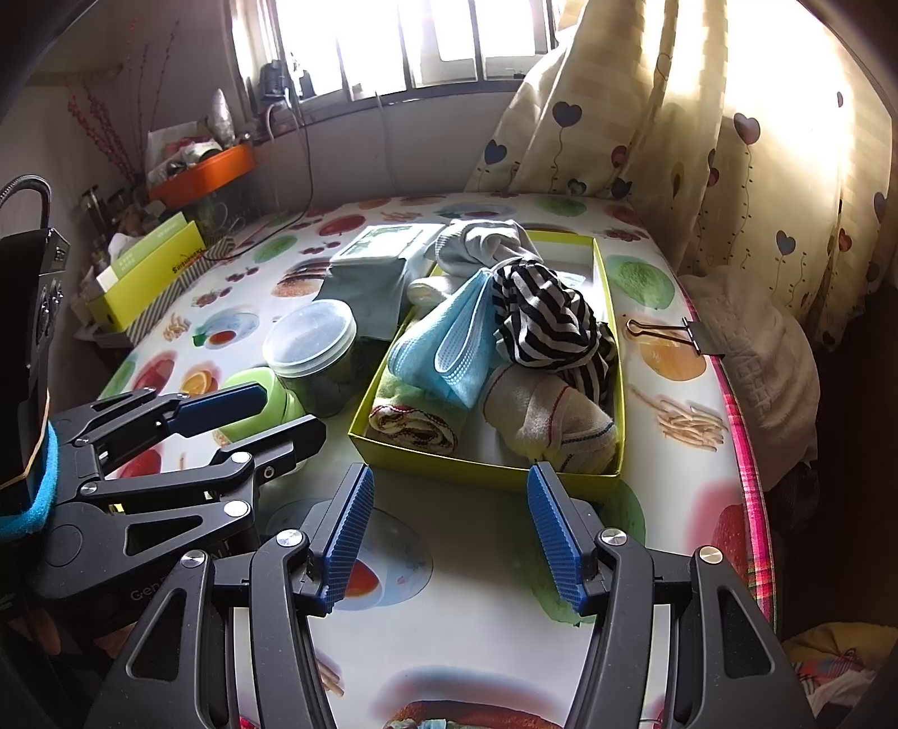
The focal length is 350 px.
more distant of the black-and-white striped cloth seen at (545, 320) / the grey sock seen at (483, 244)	grey sock
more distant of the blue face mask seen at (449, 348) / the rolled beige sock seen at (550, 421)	blue face mask
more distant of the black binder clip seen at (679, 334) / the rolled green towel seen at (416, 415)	black binder clip
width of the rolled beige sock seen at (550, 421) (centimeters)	5
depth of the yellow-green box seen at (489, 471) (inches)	7
